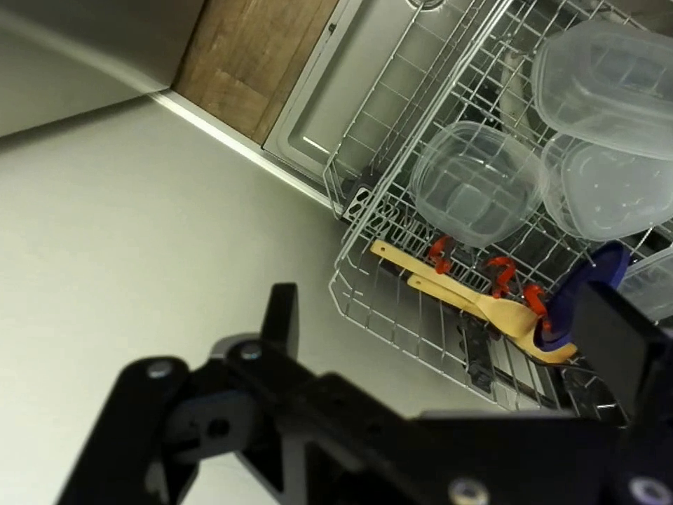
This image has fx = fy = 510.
- larger camera distance the spot at (x=46, y=283) or the spot at (x=528, y=377): The spot at (x=528, y=377)
- camera depth of the spot at (x=547, y=78): 63 cm
- distance from camera to the spot at (x=124, y=136): 95 cm
- the spot at (x=559, y=153) depth from viewpoint: 66 cm
- camera depth of the spot at (x=507, y=69): 70 cm
- camera depth of the spot at (x=203, y=314): 70 cm
